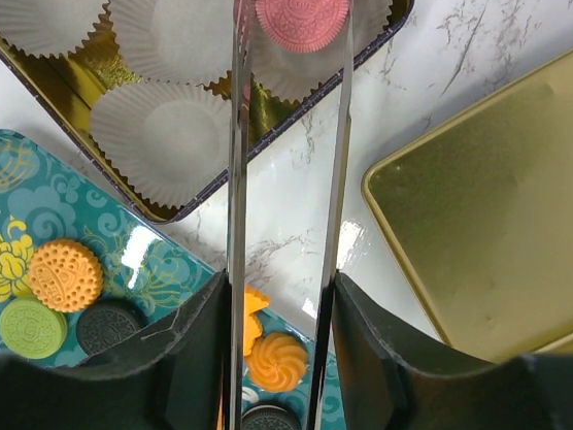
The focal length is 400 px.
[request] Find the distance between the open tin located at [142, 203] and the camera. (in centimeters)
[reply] About 21.3 cm from the camera.
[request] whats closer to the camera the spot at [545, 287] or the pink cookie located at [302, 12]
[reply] the pink cookie located at [302, 12]
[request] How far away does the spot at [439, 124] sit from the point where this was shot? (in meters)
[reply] The spot at [439, 124] sits about 0.243 m away.
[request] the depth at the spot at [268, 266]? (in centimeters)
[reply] The spot at [268, 266] sits about 26.5 cm away.
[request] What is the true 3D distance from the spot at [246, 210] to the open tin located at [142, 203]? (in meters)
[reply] Approximately 0.067 m.
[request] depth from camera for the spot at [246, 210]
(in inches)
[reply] Looks like 10.1 in.
